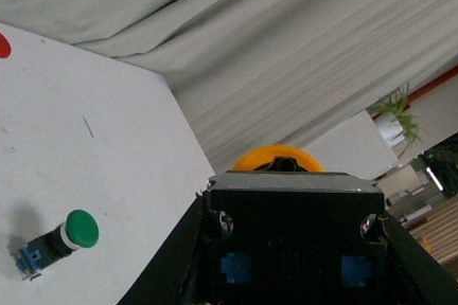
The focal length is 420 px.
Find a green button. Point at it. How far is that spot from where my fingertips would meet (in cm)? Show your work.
Where the fingertips would meet: pixel (280, 198), depth ≈ 10.2 cm
Green button: pixel (81, 226), depth ≈ 39.6 cm
Ahead = object depth - fingertip depth = 39.6 - 10.2 = 29.4 cm
Right of the fingertips ≈ -16.2 cm
Down from the fingertips ≈ 8.9 cm
Distance = √(ahead² + right² + down²) = √(29.4² + (-16.2)² + 8.9²) = 34.7 cm
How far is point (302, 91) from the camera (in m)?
1.303
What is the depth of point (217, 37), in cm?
88.6
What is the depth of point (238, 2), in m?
0.795
